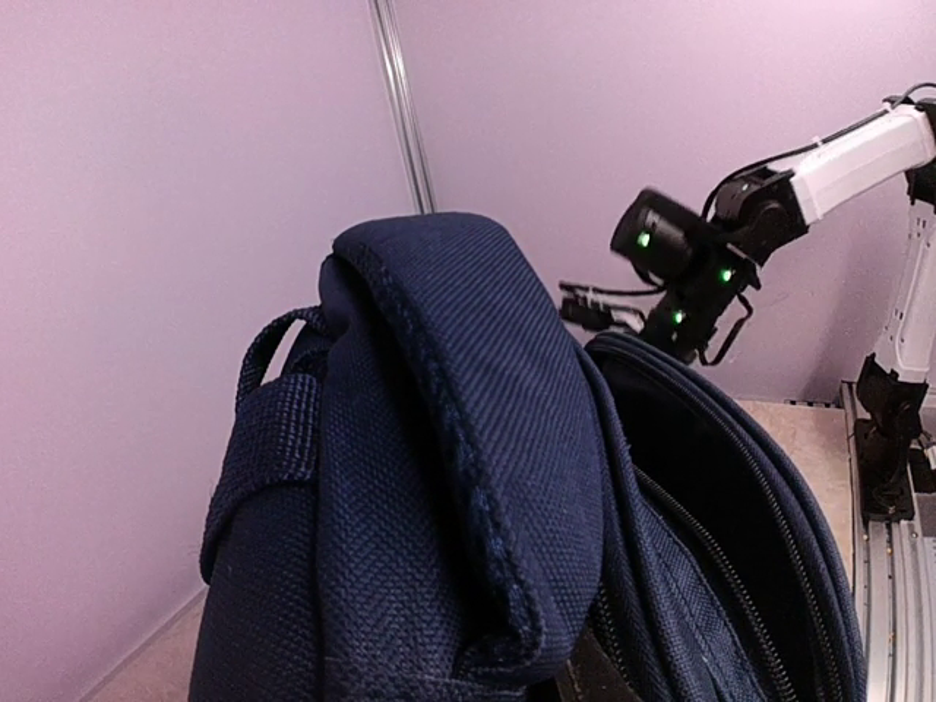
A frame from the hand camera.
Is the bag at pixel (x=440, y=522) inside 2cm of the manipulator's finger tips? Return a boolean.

False

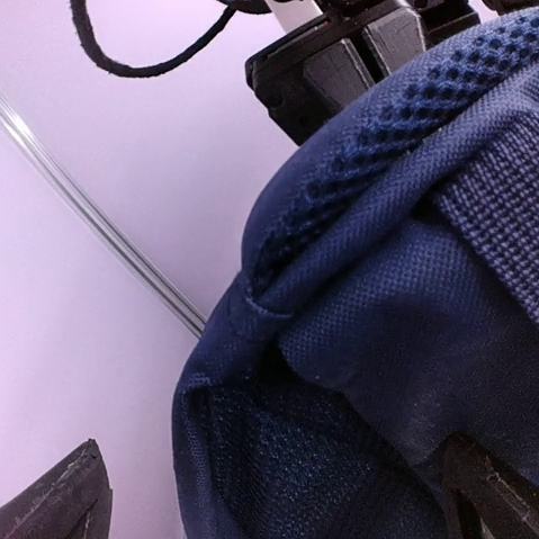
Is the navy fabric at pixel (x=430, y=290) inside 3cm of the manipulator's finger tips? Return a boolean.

False

